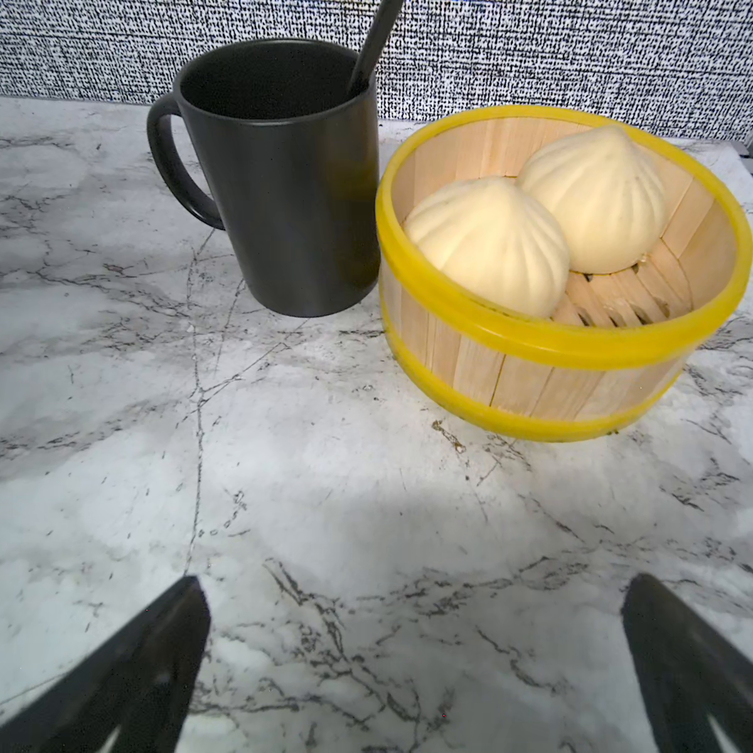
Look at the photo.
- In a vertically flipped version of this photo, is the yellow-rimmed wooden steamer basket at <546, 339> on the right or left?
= right
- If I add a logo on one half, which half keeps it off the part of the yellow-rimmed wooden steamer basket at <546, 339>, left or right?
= left
